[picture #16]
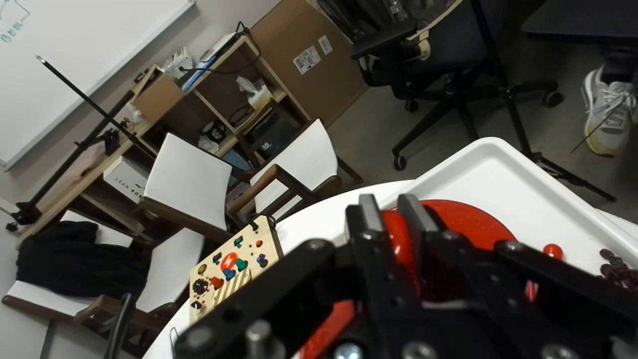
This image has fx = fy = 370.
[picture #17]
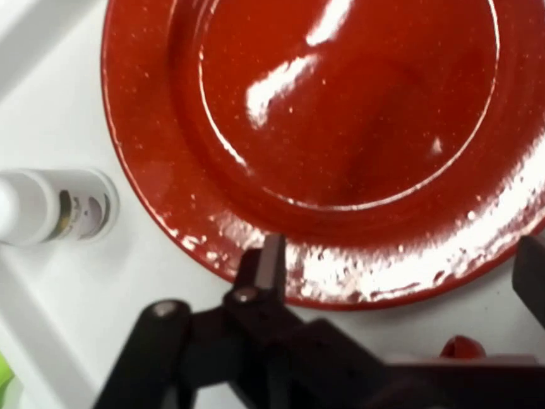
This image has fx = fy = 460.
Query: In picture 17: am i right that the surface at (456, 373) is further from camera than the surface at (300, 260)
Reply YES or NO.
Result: NO
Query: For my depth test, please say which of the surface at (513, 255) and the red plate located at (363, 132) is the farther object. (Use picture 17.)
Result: red plate located at (363, 132)
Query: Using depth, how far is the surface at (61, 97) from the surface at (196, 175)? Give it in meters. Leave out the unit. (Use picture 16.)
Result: 1.26
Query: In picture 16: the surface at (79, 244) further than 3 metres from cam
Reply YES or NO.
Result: NO
